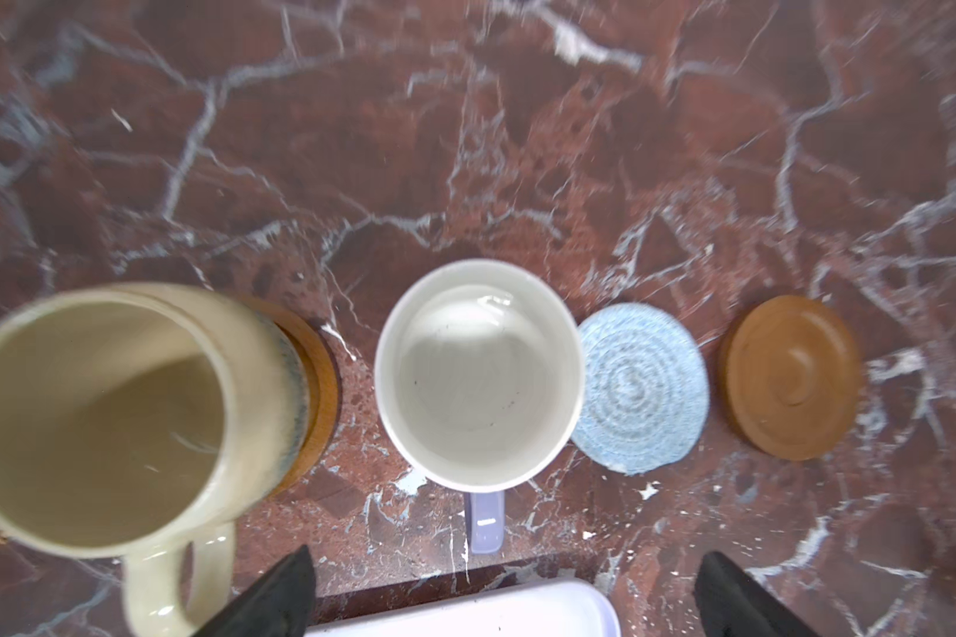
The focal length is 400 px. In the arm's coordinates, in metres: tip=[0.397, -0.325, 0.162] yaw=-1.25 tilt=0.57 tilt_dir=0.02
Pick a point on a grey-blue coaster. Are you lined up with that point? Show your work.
Grey-blue coaster: at (644, 412)
Spot straight below the gripper: (474, 497)
Gap right in the picture ≈ 0.123 m
Gap up in the picture ≈ 0.022 m
Picture right, in the arm's axes = (cos(yaw), sin(yaw)) = (cos(-1.25), sin(-1.25)) = (0.315, -0.949)
Picture up, in the arm's axes = (-sin(yaw), cos(yaw)) = (0.949, 0.315)
Move = gap right × picture right + gap up × picture up = 0.123 × (0.315, -0.949) + 0.022 × (0.949, 0.315) = (0.060, -0.110) m
Target = tip + move = (0.397, -0.325) + (0.060, -0.110) = (0.457, -0.435) m
Length of the move = √(0.060² + (-0.110)²) = 0.125 m
Lined up (within 0.02 m)? 0.125 ≥ 0.02, so no
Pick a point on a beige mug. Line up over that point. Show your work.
Beige mug: at (127, 402)
Spot straight below the gripper: (474, 497)
Gap right in the picture ≈ -0.162 m
Gap up in the picture ≈ 0.035 m
Picture right, in the arm's axes = (cos(yaw), sin(yaw)) = (cos(-1.25), sin(-1.25)) = (0.315, -0.949)
Picture up, in the arm's axes = (-sin(yaw), cos(yaw)) = (0.949, 0.315)
Move = gap right × picture right + gap up × picture up = -0.162 × (0.315, -0.949) + 0.035 × (0.949, 0.315) = (-0.018, 0.165) m
Target = tip + move = (0.397, -0.325) + (-0.018, 0.165) = (0.379, -0.160) m
Length of the move = √((-0.018)² + 0.165²) = 0.166 m
Lined up before the move (within 0.02 m)? 0.166 ≥ 0.02, so no
